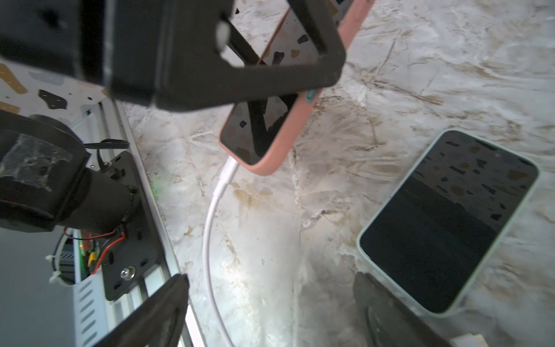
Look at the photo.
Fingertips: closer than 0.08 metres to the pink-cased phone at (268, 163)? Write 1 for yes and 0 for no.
1
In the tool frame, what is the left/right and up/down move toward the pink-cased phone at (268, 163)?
0.003 metres left, 0.049 metres up
